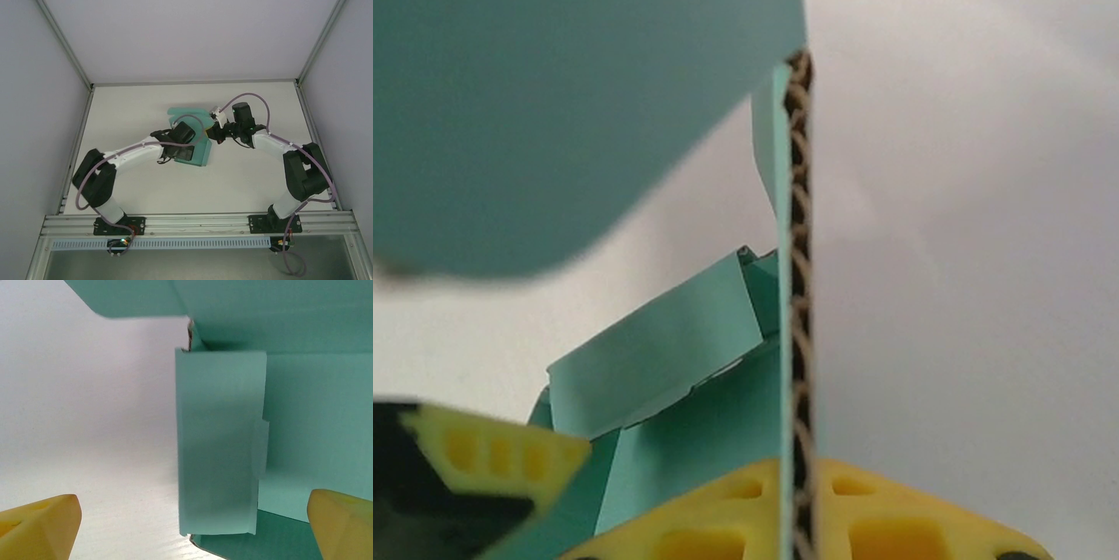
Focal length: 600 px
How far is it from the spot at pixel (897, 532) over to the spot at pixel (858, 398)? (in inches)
roughly 6.3 inches
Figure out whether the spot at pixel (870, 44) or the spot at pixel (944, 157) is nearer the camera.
the spot at pixel (944, 157)
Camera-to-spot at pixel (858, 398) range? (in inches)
roughly 9.0 inches
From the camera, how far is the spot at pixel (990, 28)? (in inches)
roughly 12.0 inches
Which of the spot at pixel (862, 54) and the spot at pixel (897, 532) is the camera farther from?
the spot at pixel (862, 54)
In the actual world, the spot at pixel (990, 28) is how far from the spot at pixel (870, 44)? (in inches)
roughly 2.5 inches
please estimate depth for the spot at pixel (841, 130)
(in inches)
roughly 11.9 inches
